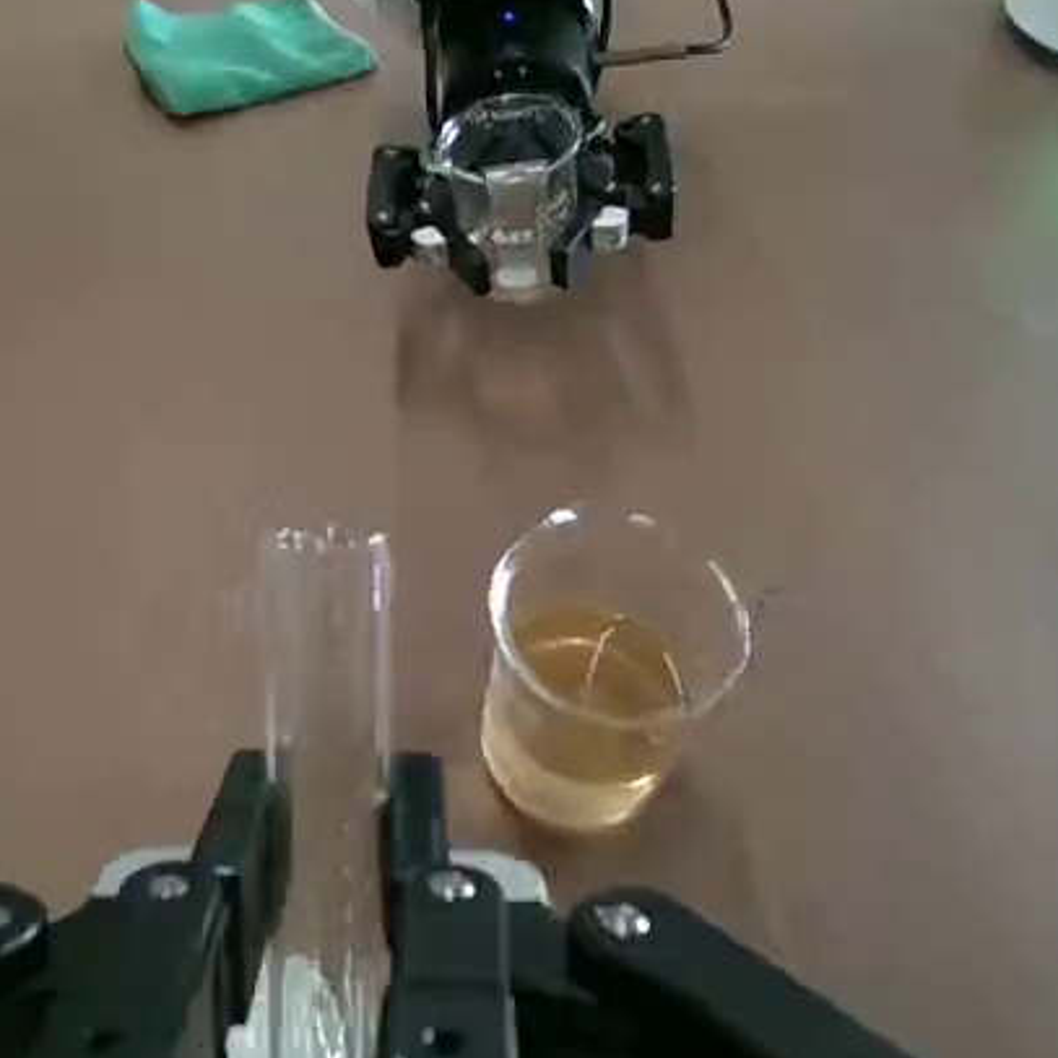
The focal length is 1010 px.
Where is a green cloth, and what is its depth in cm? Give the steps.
Location: (253, 50)
Edges: (132, 59), (360, 41)
Size in pixels = sqrt((360 - 132)^2 + (59 - 41)^2) = 229 px
Real size ≈ 15.3 cm
Distance = focal length * real size / size in pixels = 1010 * 15.3 / 229 = 67.5 cm
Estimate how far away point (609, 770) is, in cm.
31.9
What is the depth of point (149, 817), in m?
0.362
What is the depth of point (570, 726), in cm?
30.3
